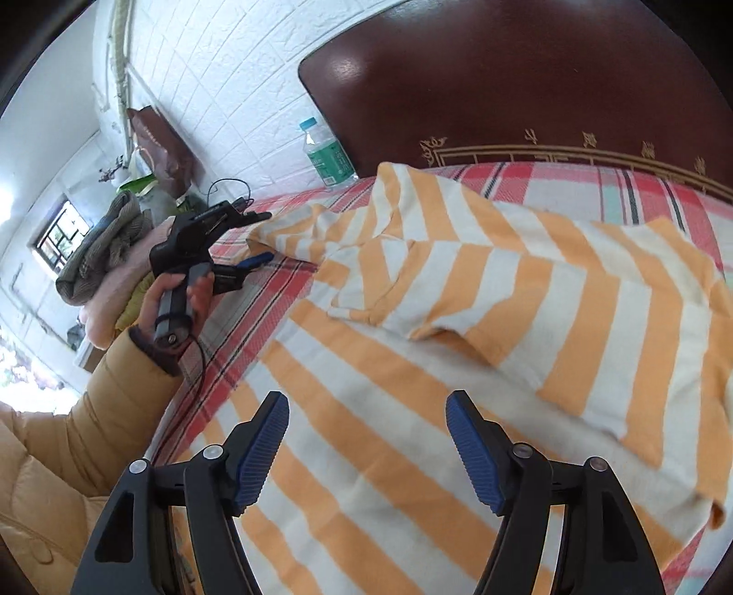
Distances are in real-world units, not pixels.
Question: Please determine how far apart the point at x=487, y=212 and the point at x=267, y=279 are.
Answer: 11.5 in

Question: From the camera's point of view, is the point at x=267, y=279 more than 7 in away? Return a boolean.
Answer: True

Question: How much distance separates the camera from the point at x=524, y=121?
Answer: 9.0 in

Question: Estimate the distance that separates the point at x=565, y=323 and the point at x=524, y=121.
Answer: 10.3 in

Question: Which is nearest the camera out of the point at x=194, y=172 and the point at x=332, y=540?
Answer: The point at x=332, y=540

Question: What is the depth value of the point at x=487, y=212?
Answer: 8.4 in

